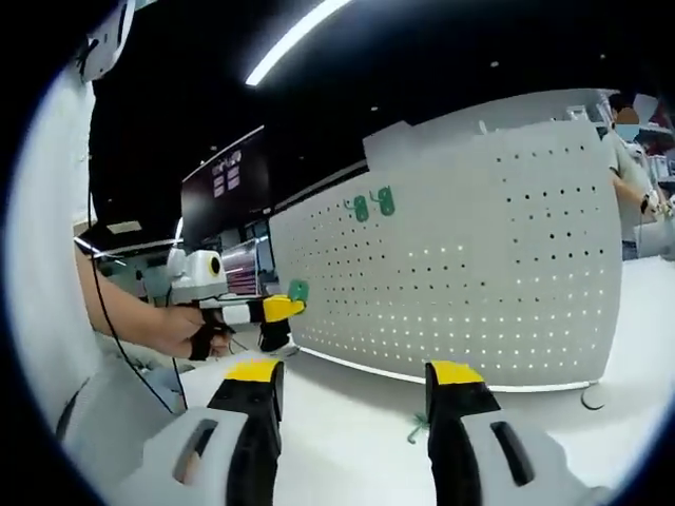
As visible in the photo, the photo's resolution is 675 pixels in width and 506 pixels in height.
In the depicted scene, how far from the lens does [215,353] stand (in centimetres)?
26.2

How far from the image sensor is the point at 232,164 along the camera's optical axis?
2.418ft

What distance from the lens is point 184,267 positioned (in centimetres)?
23.0

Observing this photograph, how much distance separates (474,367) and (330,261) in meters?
0.325

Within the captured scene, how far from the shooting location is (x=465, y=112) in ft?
6.910

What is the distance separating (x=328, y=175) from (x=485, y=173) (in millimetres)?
4050

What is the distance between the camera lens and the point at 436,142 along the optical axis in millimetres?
2478

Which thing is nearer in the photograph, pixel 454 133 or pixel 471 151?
pixel 471 151

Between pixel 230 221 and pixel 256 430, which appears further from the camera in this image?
pixel 230 221

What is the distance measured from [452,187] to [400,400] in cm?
33.4

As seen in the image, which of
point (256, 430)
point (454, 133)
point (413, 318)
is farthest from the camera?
point (454, 133)

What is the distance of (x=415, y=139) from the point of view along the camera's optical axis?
8.713ft

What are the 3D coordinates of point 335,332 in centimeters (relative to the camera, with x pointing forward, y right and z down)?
(46.7, -3.1, 15.9)

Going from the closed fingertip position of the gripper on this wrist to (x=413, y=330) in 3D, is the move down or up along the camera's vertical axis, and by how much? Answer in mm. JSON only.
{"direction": "down", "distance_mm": 60}

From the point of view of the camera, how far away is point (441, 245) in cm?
29.1

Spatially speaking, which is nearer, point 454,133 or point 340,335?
point 340,335

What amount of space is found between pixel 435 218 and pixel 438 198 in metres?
0.029

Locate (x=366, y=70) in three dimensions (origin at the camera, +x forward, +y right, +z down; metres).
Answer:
(1.667, 0.164, -1.940)

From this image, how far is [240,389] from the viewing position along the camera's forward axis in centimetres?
7.1

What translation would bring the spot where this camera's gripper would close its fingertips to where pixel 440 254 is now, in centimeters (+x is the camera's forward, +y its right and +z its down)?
(16.6, 11.4, -6.2)

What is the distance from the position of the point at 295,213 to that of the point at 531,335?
50.7cm

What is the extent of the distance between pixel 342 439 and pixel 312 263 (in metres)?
0.351

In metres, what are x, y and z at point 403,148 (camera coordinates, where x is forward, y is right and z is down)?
(2.597, 0.690, -1.453)

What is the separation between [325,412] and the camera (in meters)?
0.303

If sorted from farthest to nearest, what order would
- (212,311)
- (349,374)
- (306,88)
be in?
1. (306,88)
2. (349,374)
3. (212,311)

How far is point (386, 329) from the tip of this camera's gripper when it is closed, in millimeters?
263

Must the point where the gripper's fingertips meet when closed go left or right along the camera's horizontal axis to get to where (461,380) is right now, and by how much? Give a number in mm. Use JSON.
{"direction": "right", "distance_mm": 33}
